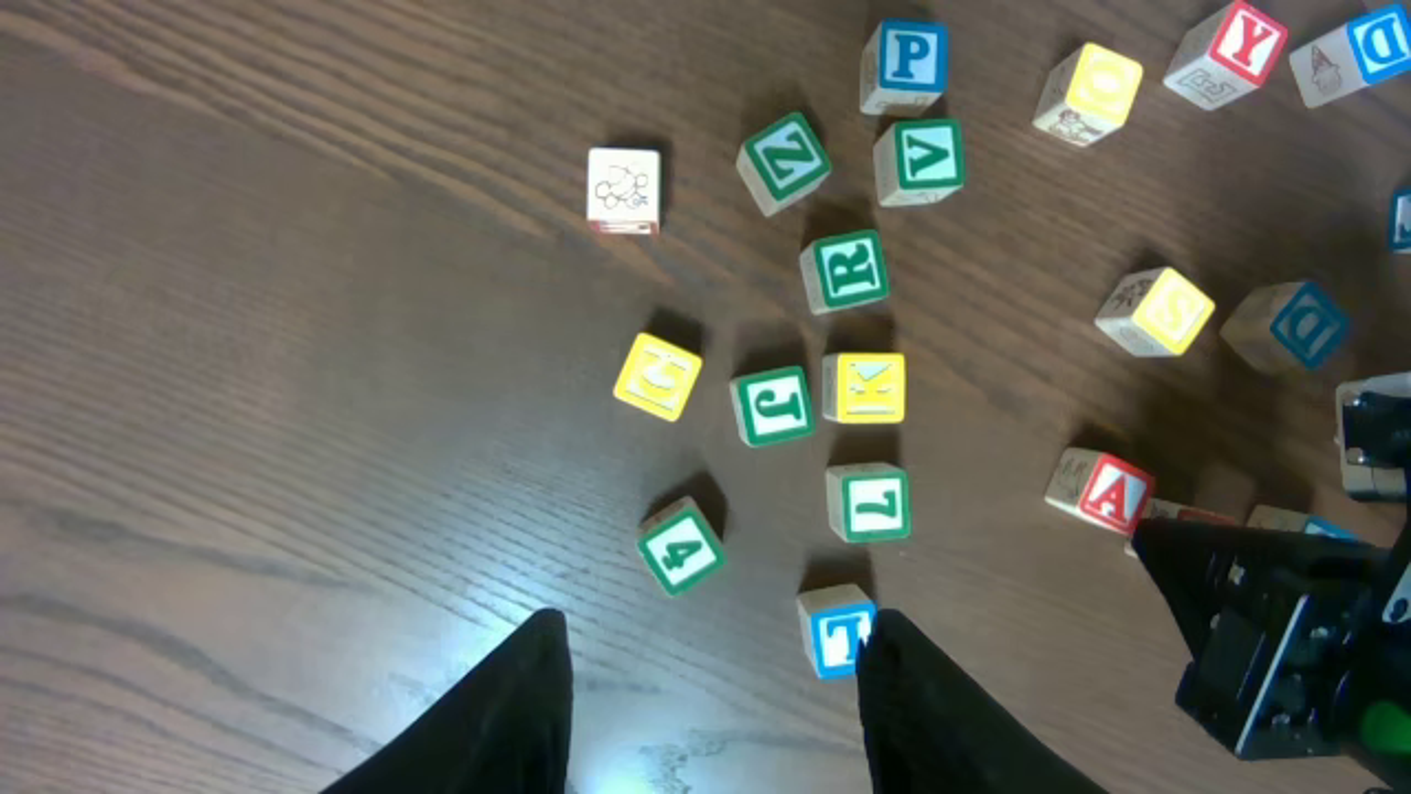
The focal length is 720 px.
- 3D distance between the red-edged block located at [1118, 484] and the yellow block located at [1105, 87] (m): 0.177
- the yellow block located at [1105, 87] aperture needed (m): 0.029
- width (the green block located at [772, 400]) (m): 0.032
- camera-to-red-edged block located at [1118, 484] distance (m): 0.322
